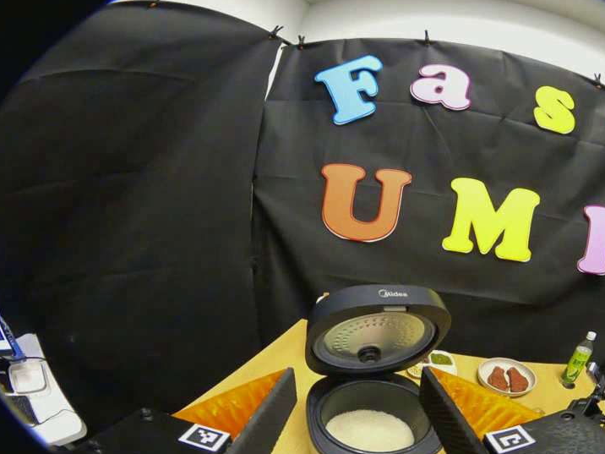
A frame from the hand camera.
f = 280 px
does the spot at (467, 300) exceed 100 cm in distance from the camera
No
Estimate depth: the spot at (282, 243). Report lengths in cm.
98.3 cm
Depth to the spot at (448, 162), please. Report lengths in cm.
74.8 cm
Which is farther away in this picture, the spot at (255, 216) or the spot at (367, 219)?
The spot at (255, 216)
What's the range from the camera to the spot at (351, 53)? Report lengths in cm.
83.3 cm
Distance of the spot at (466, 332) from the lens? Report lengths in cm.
73.1 cm
